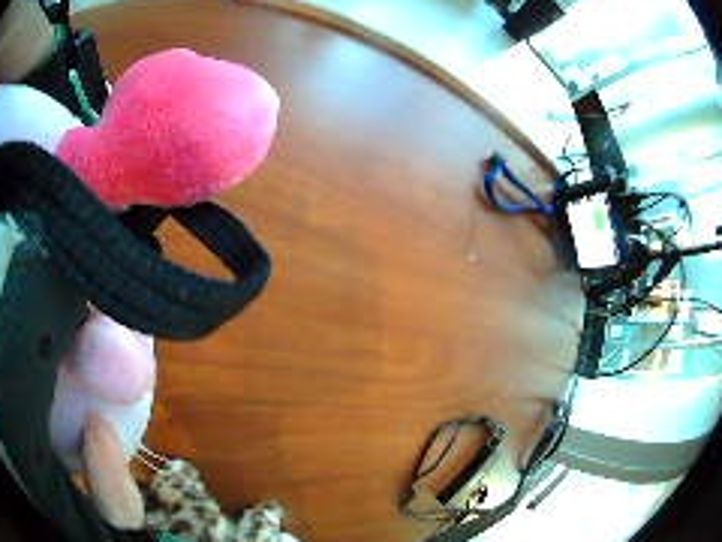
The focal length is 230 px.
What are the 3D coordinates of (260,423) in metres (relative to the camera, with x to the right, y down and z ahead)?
(-0.070, 0.113, 0.139)

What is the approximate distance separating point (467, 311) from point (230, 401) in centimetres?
21.4

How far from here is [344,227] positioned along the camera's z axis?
0.162 m

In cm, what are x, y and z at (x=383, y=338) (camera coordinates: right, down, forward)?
(1.8, 5.3, 17.5)

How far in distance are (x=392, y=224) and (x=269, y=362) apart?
0.449 ft

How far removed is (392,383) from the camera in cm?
17.9

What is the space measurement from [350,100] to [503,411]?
0.395m

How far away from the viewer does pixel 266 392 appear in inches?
5.58

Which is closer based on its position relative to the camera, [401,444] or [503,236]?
[401,444]

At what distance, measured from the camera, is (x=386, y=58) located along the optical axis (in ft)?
0.581

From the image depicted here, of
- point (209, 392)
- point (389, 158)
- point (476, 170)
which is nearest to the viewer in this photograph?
point (209, 392)

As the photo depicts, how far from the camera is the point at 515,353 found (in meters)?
0.249

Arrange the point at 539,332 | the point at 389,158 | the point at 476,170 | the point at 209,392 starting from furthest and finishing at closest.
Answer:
the point at 539,332
the point at 476,170
the point at 389,158
the point at 209,392

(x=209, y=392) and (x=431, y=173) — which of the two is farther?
(x=431, y=173)

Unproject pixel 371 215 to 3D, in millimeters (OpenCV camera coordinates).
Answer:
(8, -43, 171)

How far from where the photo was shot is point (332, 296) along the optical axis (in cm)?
16.0

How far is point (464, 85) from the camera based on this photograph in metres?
0.205

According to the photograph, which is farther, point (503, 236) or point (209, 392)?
point (503, 236)

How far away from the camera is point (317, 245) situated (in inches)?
6.09

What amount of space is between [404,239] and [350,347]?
94 mm

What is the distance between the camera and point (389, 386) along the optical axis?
0.178 metres

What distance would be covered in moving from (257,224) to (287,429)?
0.150 metres

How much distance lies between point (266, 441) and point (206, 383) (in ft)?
0.206
